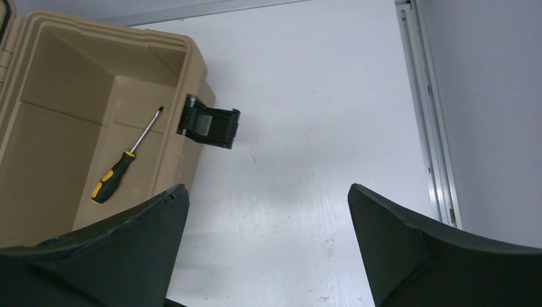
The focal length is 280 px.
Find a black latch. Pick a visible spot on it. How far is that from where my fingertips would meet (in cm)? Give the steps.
Where the fingertips would meet: at (269, 189), depth ≈ 14.9 cm
Black latch: at (208, 124), depth ≈ 36.7 cm
Forward = object depth - fingertip depth = 36.7 - 14.9 = 21.8 cm
Right of the fingertips ≈ -8.3 cm
Down from the fingertips ≈ -6.0 cm
Distance = sqrt(forward^2 + right^2 + down^2) = sqrt(21.8^2 + (-8.3)^2 + (-6.0)^2) = 24.1 cm
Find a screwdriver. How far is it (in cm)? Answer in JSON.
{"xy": [108, 185], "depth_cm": 46.9}
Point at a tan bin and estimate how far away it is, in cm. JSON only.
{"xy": [91, 73], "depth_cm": 45.3}
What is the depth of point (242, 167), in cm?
49.0
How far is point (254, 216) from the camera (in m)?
0.480
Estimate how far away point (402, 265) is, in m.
0.091
